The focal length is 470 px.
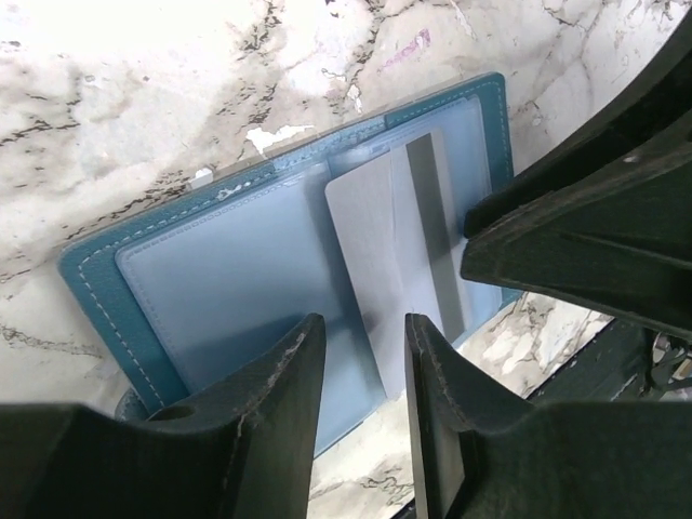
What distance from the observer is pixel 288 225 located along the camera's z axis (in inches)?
5.51

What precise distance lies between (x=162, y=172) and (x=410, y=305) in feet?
0.306

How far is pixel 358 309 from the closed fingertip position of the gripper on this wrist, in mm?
12

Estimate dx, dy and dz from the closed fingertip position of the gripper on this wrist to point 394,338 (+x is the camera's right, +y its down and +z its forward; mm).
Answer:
(11, 9, 22)

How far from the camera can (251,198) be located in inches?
5.23

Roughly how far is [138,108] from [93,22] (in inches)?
0.76

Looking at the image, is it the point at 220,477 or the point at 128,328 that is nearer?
the point at 220,477

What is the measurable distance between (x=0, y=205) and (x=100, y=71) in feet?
0.119

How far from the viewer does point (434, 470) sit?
6.5 centimetres

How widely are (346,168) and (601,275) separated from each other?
0.292ft

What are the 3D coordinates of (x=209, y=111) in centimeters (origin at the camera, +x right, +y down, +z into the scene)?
(-3.5, -3.9, 12.6)

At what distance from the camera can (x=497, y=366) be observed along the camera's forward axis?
0.234m

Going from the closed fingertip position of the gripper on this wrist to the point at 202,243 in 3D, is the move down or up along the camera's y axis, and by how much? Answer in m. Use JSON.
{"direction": "up", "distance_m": 0.025}

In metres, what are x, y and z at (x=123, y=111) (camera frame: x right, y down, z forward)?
(-0.052, -0.035, 0.116)

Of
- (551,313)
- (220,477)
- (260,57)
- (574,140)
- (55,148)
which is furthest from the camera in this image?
(551,313)

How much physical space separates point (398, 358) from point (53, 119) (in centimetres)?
12.7

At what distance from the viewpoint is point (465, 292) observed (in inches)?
7.43

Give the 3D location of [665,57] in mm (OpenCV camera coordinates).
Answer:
(101, -64, 139)

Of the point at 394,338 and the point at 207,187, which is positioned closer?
the point at 207,187

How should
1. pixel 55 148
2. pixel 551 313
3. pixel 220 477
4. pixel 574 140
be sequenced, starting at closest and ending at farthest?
pixel 220 477 < pixel 55 148 < pixel 574 140 < pixel 551 313

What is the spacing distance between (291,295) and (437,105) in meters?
0.082

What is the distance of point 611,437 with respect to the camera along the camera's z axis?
0.031 meters

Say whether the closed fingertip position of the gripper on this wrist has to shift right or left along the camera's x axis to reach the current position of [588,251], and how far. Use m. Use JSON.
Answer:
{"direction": "right", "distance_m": 0.070}

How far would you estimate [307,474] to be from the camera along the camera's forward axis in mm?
107

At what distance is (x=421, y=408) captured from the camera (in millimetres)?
79

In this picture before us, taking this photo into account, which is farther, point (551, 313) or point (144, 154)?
point (551, 313)

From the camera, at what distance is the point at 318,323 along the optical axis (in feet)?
0.437
